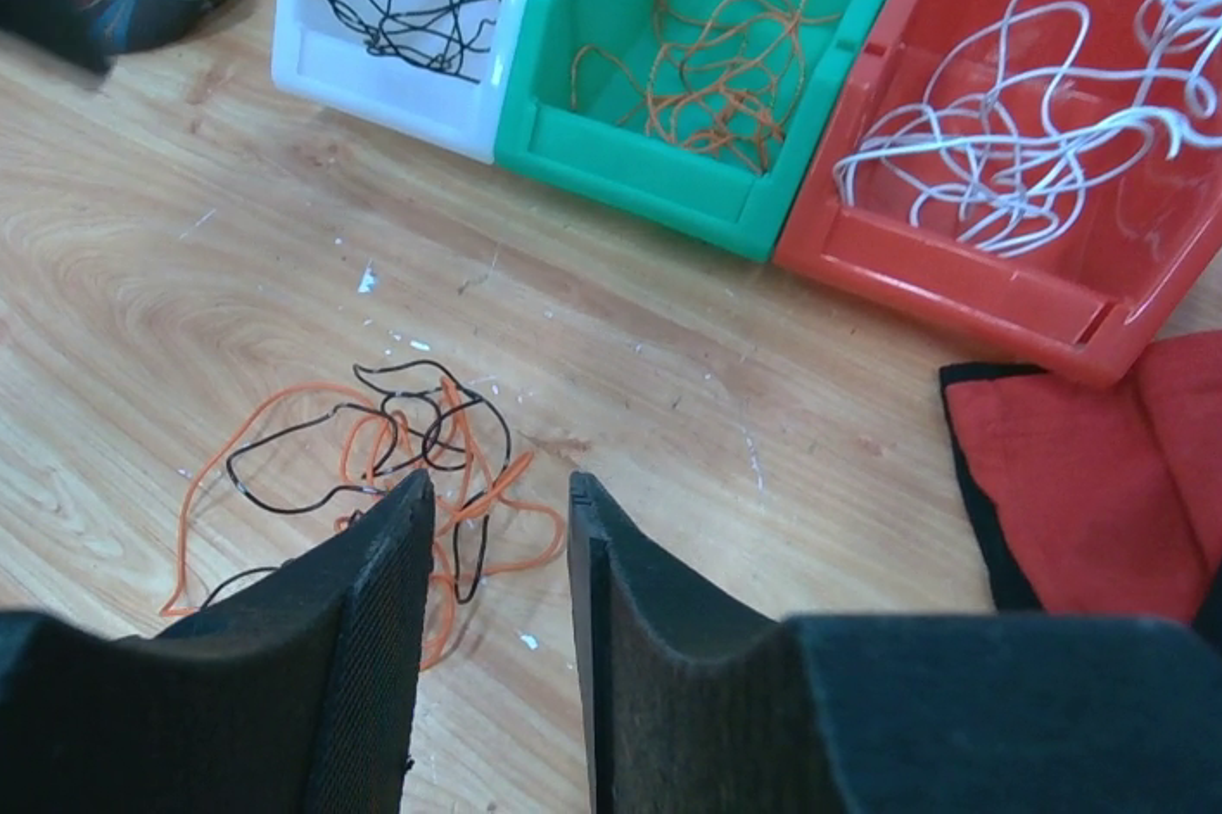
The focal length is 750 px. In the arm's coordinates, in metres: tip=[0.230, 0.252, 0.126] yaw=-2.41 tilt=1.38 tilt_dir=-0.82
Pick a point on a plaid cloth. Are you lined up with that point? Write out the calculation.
Plaid cloth: pixel (159, 23)
Spot straight below the gripper: (542, 621)
Offset right in the image ≈ -0.206 m
Offset up in the image ≈ 0.314 m
Image right, in the arm's axes = (cos(yaw), sin(yaw)) = (cos(-2.41), sin(-2.41)) = (-0.744, -0.668)
Image up, in the arm's axes = (-sin(yaw), cos(yaw)) = (0.668, -0.744)
Move = offset right * image right + offset up * image up = -0.206 * (-0.744, -0.668) + 0.314 * (0.668, -0.744) = (0.363, -0.096) m
New position = tip + move = (0.230, 0.252) + (0.363, -0.096) = (0.593, 0.156) m
Distance to move = sqrt(0.363^2 + (-0.096)^2) = 0.375 m
Lined up (within 0.02 m)? 0.375 >= 0.02, so no
